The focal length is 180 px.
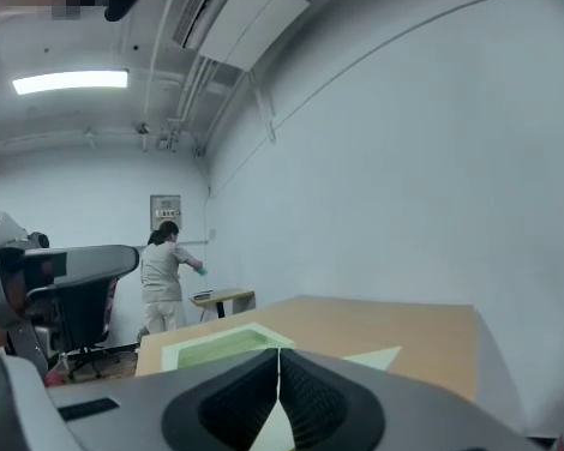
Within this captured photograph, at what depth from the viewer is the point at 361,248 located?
954 mm

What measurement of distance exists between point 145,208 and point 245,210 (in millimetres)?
1678

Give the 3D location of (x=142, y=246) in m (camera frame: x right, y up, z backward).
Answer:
(-2.016, -0.237, -2.214)

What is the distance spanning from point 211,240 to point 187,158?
1.498m

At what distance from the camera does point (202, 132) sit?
2.666m

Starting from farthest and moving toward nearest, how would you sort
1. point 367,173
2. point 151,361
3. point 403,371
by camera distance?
point 367,173 > point 151,361 > point 403,371

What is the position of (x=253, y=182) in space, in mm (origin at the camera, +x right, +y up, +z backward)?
(-284, 437, -1843)

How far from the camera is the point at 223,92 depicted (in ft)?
6.952

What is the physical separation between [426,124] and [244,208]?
5.652 feet

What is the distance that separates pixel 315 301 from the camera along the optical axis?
1.037 metres

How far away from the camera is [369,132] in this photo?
922 mm

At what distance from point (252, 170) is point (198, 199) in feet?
4.893

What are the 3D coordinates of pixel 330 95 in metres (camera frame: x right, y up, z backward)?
(0.323, 0.886, -1.110)

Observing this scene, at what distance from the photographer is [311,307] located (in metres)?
0.924

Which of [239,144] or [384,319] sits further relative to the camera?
[239,144]

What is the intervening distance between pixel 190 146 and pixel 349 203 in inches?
117.83

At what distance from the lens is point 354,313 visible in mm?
733

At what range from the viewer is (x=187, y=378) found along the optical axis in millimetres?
55

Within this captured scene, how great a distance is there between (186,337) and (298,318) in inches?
20.31

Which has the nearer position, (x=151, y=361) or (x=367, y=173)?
(x=151, y=361)

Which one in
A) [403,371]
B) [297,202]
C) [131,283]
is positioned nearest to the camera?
[403,371]

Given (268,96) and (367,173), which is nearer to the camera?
(367,173)

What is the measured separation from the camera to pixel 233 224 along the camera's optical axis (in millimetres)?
2229
